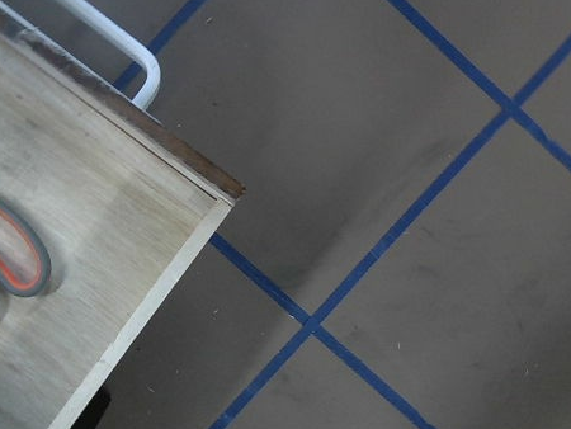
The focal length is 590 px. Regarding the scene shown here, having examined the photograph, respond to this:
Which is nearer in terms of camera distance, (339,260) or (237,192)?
(237,192)

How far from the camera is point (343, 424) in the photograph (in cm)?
48.7

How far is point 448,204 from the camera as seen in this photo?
493mm

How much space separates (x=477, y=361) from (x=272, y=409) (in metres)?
0.175

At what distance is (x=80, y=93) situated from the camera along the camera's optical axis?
0.990ft

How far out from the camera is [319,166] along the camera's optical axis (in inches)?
18.99

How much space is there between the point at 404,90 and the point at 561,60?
13.0 centimetres

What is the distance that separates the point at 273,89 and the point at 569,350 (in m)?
0.326

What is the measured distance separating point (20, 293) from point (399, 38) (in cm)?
34.4

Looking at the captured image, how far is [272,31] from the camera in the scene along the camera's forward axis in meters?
0.477

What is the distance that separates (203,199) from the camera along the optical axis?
0.334m

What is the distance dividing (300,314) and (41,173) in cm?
23.3

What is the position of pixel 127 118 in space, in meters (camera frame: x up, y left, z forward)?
(0.049, 0.081, 0.300)

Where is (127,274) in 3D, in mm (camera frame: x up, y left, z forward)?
(-37, 97, 355)

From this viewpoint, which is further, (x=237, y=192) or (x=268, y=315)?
(x=268, y=315)

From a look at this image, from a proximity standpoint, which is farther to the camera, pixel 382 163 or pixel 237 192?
pixel 382 163

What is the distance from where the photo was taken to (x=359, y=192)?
486 millimetres

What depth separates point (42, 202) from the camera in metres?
0.351

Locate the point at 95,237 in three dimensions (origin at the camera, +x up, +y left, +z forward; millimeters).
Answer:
(-14, 116, 354)

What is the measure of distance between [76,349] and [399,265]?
26.4 cm

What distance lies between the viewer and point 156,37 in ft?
1.540
